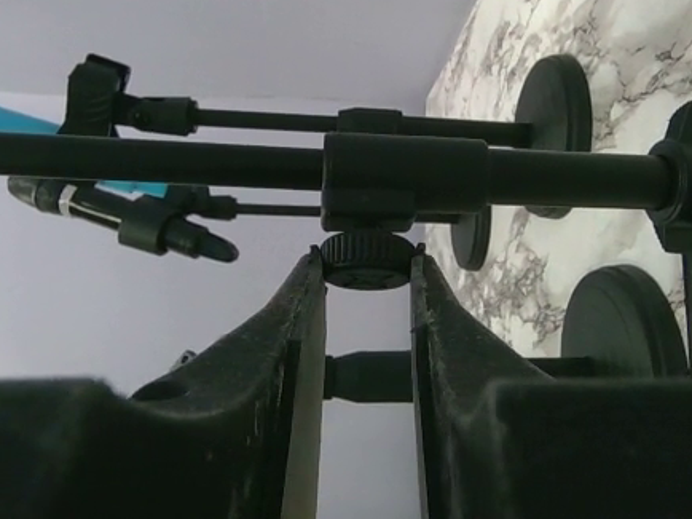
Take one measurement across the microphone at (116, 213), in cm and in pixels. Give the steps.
Physical span ≈ 22.9 cm
Edge pixels: (9, 183), (234, 248)
Span in the image = √((234 − 9)² + (248 − 183)²) = 234 px
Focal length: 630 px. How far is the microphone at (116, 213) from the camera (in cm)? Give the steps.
Depth = focal length × physical span ÷ span in the image = 630 × 22.9 ÷ 234 = 61.7 cm
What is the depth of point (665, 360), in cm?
26.9
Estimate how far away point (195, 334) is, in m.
0.931
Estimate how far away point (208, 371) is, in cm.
8.1
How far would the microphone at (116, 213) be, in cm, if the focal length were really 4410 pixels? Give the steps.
Depth = focal length × physical span ÷ span in the image = 4410 × 22.9 ÷ 234 = 431.6 cm
